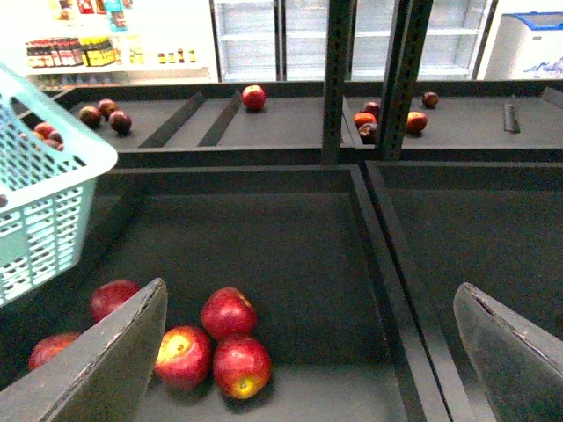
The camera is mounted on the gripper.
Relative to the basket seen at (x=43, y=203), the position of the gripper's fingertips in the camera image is lower.
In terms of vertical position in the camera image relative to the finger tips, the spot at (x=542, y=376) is further down.
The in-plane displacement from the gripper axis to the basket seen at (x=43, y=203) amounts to 28 centimetres left and 11 centimetres down.
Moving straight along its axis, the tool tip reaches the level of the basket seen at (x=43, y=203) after 27 centimetres.
